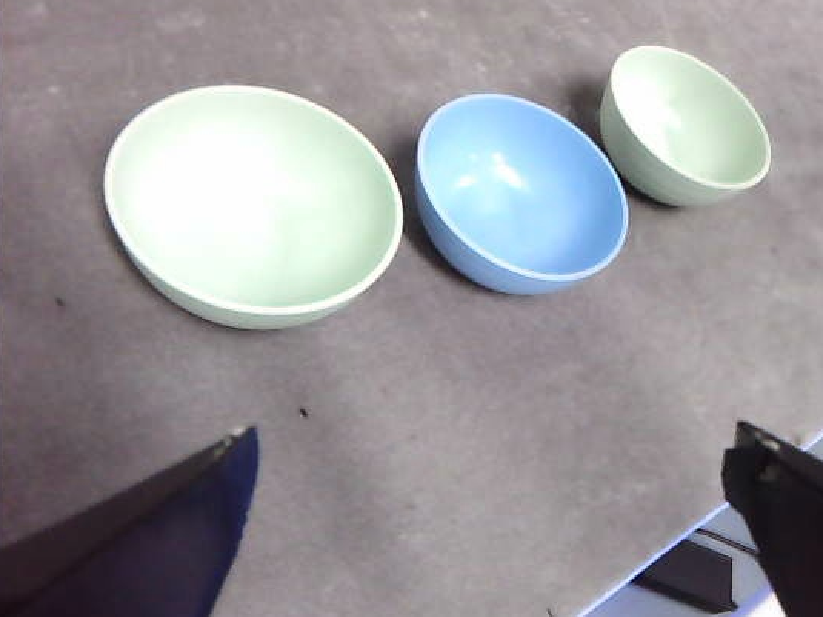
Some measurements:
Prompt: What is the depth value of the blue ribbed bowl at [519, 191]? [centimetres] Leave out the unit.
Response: 47.4

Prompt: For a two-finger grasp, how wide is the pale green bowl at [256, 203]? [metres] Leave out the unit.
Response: 0.136

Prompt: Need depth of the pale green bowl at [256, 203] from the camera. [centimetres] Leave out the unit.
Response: 39.1

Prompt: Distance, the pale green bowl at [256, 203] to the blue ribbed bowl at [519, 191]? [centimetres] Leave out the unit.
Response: 17.3

